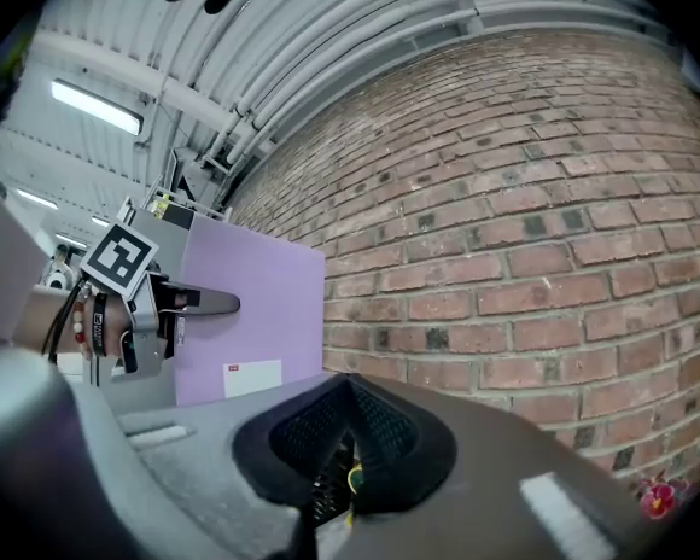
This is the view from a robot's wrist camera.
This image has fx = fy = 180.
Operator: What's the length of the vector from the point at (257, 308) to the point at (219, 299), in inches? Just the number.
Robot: 2.5
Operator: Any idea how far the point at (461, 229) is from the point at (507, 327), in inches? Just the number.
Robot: 7.6
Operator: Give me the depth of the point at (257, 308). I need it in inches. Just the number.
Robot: 10.1
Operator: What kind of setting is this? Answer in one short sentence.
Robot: It is an indoor space with a brick wall and exposed pipes along the ceiling.
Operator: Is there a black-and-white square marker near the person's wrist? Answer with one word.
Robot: Yes
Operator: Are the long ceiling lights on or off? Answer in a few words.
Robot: They are on.
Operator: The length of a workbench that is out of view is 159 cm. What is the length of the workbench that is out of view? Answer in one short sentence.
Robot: The workbench is 159 cm long.
